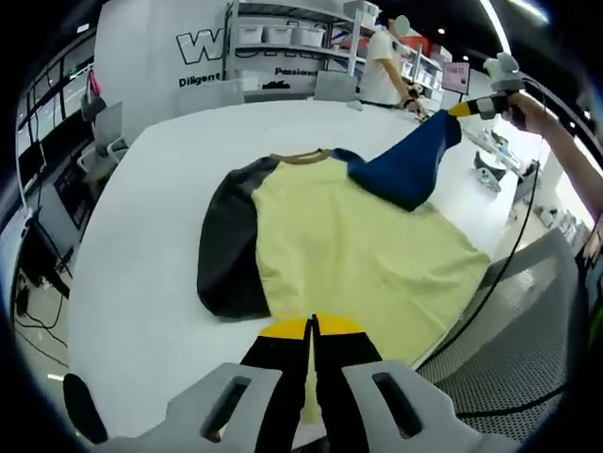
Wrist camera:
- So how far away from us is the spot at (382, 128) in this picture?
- 732 millimeters
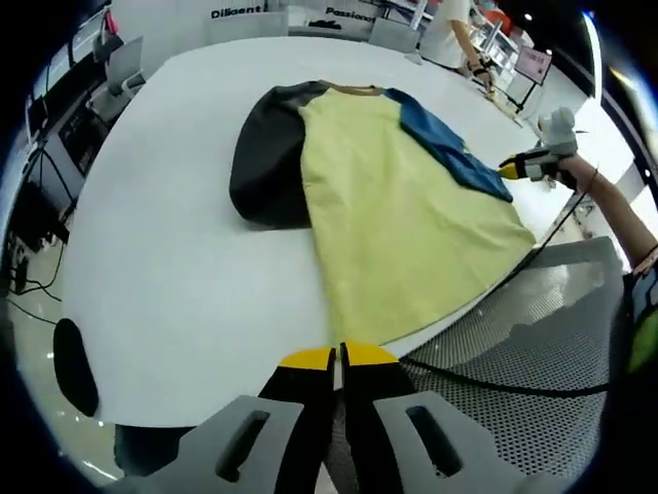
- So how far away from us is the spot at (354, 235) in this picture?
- 189 millimeters
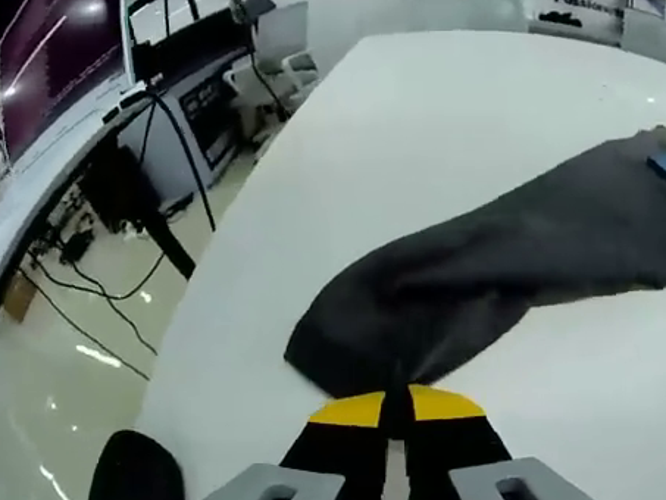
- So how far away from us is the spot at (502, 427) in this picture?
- 103 millimeters
